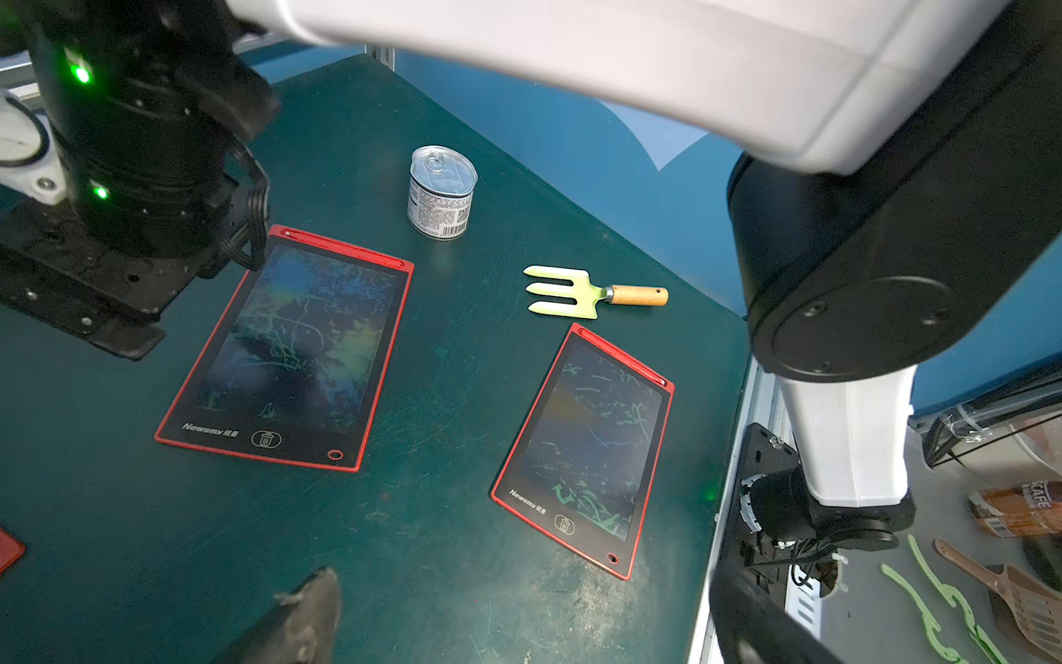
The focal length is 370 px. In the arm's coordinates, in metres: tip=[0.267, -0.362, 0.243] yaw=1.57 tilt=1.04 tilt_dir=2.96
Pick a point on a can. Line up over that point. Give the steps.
Can: pixel (444, 176)
Going straight down, the gripper lands at: (435, 594)
Gap right in the picture: about -0.041 m (as if seen from straight overhead; perspective puts the point's pixel right of the landing spot)
Gap up in the picture: about 0.364 m
Picture right, in the arm's axes = (cos(yaw), sin(yaw)) = (cos(1.57), sin(1.57)) = (0.001, 1.000)
Picture up, in the arm's axes = (-sin(yaw), cos(yaw)) = (-1.000, 0.001)
Move = gap right * picture right + gap up * picture up = -0.041 * (0.001, 1.000) + 0.364 * (-1.000, 0.001) = (-0.364, -0.041) m
New position = tip + move = (0.267, -0.362) + (-0.364, -0.041) = (-0.097, -0.403) m
Distance to move = sqrt((-0.364)^2 + (-0.041)^2) = 0.366 m
Lined up before moving (within 0.02 m)? 0.366 >= 0.02, so no
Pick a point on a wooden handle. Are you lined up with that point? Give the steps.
Wooden handle: pixel (647, 296)
Going straight down, the gripper lands at: (435, 594)
Gap right in the picture: about 0.231 m
Gap up in the picture: about 0.310 m
Picture right, in the arm's axes = (cos(yaw), sin(yaw)) = (cos(1.57), sin(1.57)) = (0.001, 1.000)
Picture up, in the arm's axes = (-sin(yaw), cos(yaw)) = (-1.000, 0.001)
Move = gap right * picture right + gap up * picture up = 0.231 * (0.001, 1.000) + 0.310 * (-1.000, 0.001) = (-0.310, 0.231) m
New position = tip + move = (0.267, -0.362) + (-0.310, 0.231) = (-0.043, -0.131) m
Distance to move = sqrt((-0.310)^2 + 0.231^2) = 0.387 m
Lined up (within 0.02 m)? 0.387 >= 0.02, so no
